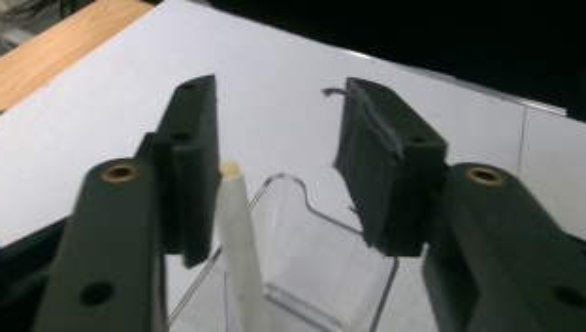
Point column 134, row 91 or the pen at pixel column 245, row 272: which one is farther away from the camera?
Point column 134, row 91 is deeper.
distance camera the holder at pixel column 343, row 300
Its depth is about 251 millimeters.
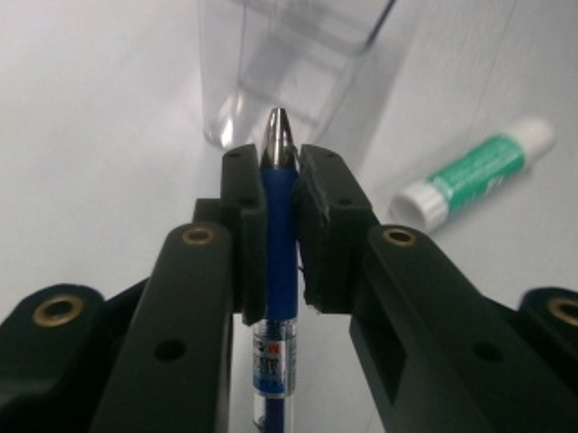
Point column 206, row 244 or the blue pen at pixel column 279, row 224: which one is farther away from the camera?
The blue pen at pixel column 279, row 224 is deeper.
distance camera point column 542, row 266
Its depth is about 227 millimeters.
